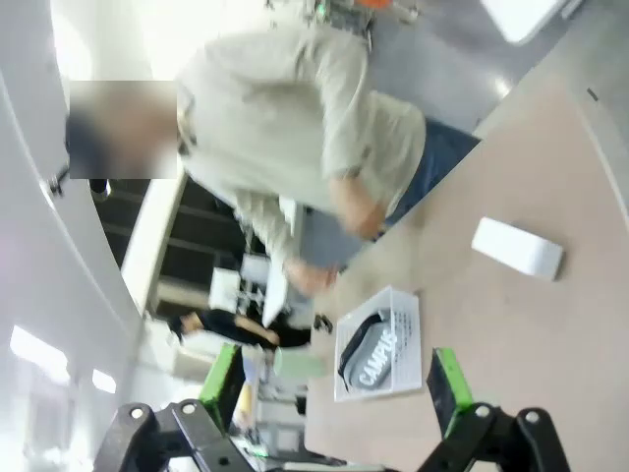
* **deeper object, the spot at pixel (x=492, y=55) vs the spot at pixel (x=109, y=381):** the spot at pixel (x=109, y=381)
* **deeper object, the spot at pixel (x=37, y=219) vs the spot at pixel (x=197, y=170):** the spot at pixel (x=37, y=219)
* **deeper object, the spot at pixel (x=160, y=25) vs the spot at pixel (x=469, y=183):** the spot at pixel (x=160, y=25)
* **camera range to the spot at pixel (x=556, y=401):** 0.37 m
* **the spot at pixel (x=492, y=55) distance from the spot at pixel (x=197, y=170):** 1.99 m
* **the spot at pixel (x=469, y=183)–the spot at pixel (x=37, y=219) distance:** 3.68 m
